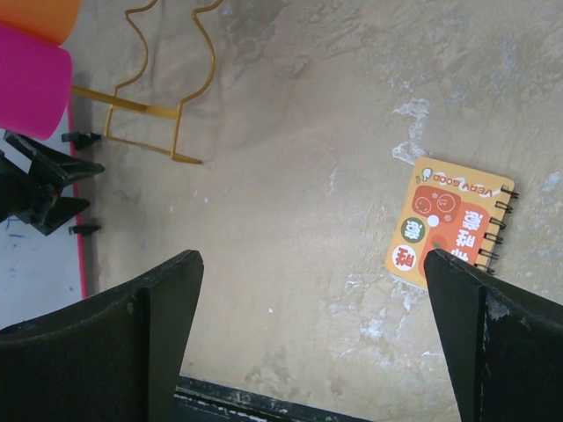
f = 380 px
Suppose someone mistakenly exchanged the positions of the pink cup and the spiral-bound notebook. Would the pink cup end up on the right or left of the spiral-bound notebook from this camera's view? Right.
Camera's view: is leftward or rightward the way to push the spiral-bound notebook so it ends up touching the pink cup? Leftward.
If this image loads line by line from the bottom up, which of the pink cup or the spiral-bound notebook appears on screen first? The spiral-bound notebook.
